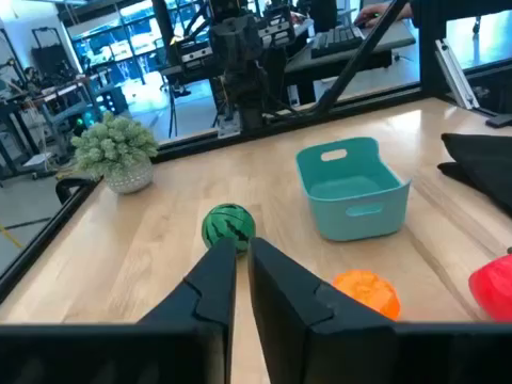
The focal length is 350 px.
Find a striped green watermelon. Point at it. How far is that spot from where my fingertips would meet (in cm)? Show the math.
Where the fingertips would meet: pixel (243, 255), depth ≈ 11.0 cm
Striped green watermelon: pixel (228, 222), depth ≈ 36.5 cm
Ahead = object depth - fingertip depth = 36.5 - 11.0 = 25.5 cm
Right of the fingertips ≈ 0.8 cm
Down from the fingertips ≈ 1.0 cm
Distance = √(ahead² + right² + down²) = √(25.5² + 0.8² + 1.0²) = 25.5 cm
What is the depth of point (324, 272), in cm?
33.7
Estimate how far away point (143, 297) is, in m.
0.38
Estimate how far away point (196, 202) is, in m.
0.56
